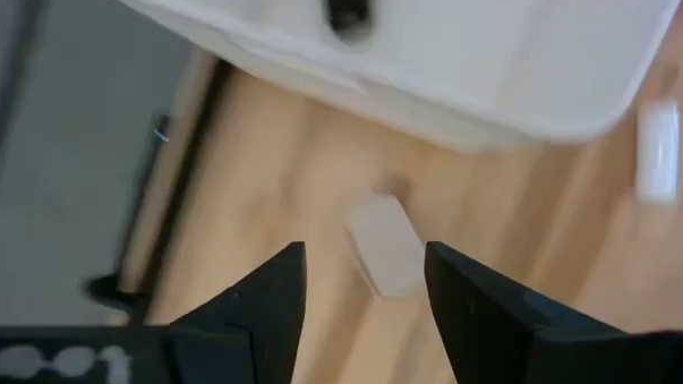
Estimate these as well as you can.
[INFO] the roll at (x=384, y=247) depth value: 37.1 centimeters
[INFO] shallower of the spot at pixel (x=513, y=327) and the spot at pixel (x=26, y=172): The spot at pixel (x=513, y=327)
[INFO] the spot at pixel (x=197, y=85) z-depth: 39.1 centimeters
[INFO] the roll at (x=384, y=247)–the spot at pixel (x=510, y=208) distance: 12.6 centimeters
